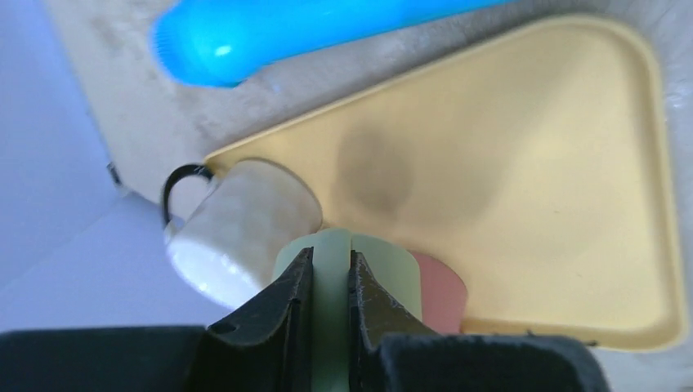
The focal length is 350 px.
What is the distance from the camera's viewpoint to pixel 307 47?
160mm

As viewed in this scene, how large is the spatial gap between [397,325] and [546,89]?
0.134 metres

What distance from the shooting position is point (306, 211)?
26.6 centimetres

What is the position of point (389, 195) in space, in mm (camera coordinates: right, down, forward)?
(26, -2, 241)

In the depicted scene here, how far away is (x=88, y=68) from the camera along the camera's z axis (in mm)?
299

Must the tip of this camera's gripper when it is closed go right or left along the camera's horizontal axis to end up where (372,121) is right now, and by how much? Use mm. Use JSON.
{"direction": "right", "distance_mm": 20}

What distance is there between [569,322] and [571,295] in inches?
1.30

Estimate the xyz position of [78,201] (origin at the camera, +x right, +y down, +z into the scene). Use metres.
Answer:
(-0.341, 0.003, 0.433)

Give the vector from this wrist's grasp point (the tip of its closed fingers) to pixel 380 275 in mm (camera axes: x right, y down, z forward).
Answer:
(21, 10, 10)

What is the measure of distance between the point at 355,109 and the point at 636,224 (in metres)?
0.161

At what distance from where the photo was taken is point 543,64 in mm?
148

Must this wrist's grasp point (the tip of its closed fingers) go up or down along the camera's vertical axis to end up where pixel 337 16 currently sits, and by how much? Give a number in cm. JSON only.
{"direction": "up", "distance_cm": 9.8}

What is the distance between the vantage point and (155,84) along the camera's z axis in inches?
10.77

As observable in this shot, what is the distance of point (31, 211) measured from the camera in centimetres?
38.4

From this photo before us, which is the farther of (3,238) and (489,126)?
(3,238)

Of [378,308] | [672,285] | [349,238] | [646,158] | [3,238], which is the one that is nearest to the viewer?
[378,308]

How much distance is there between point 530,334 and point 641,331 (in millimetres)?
266

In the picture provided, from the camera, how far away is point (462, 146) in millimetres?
192

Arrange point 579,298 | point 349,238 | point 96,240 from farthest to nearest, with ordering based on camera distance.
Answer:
1. point 96,240
2. point 579,298
3. point 349,238

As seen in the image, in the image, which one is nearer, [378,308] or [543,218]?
[378,308]

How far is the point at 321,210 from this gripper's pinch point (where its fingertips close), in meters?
0.138

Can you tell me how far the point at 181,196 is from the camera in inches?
15.14

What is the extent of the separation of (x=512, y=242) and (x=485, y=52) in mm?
122

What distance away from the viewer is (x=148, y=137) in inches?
13.09

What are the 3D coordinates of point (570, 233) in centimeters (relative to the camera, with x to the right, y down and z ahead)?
(12.5, 2.0, 19.9)

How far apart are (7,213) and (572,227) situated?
20.12 inches
